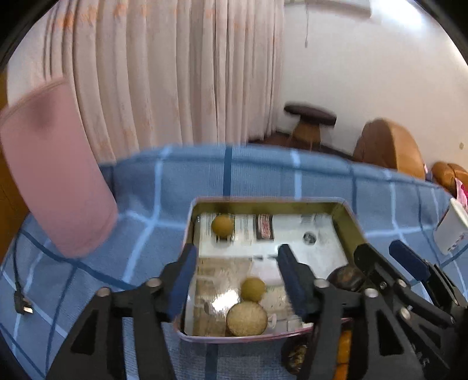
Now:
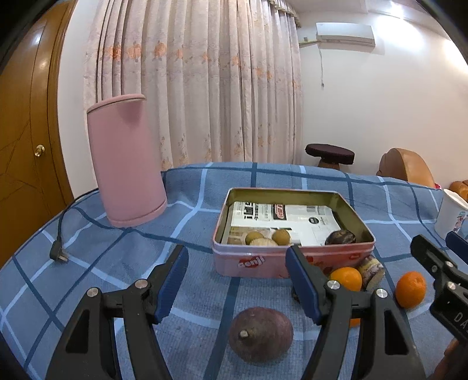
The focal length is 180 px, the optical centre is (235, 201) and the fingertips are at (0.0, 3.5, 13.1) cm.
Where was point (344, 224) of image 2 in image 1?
[346, 240]
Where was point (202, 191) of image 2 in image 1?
[158, 194]
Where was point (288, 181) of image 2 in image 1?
[276, 180]
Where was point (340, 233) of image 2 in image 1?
[347, 273]
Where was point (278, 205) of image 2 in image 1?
[262, 215]
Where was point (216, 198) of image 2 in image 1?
[178, 204]
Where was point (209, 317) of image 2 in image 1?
out of view
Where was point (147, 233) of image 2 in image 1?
[96, 270]
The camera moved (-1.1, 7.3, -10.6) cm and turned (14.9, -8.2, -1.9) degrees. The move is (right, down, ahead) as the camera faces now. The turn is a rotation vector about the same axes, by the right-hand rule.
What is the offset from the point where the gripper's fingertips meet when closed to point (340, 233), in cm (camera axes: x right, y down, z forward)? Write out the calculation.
Match in image 1: (347, 273)
Lens distortion: too large to triangulate
Depth by eye ≈ 21.7 cm
Right of the camera ≈ 14.6 cm
Down from the camera ≈ 4.4 cm
From the fingertips = (right, down, depth) − fingertips = (14.6, 4.4, 21.7) − (0.0, 3.5, 13.1) = (14.6, 0.9, 8.6) cm
Is that point where the fingertips would close? no
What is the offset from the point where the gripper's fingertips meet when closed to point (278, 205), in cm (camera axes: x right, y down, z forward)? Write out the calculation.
Match in image 1: (262, 215)
Lens distortion: small
Corrected for the turn = (262, 215) rotated by (-14.9, 8.2, 1.9) degrees = (290, 267)
Disparity in y = 267 − 205 = 62 px
Pixels from centre = 267 − 201 = 66 px
Depth = (focal length × move down − pixels from centre × move ahead) ÷ disparity = (180 × 7.3 − 66 × (-10.6)) ÷ 62 = (1314 − (-699.6)) ÷ 62 = 2013.6 ÷ 62 = 32.5 cm
Right of the camera = (x − centre x) × depth ÷ focal length = (278 − 235) × 32.5 ÷ 180 = 7.8 cm
Down from the camera = (y − centre y) × depth ÷ focal length = (205 − 201) × 32.5 ÷ 180 = 0.7 cm
From the fingertips = (right, down, depth) − fingertips = (7.8, 0.7, 32.5) − (0.0, 3.5, 13.1) = (7.8, -2.8, 19.4) cm
Is that point where the fingertips would close? no
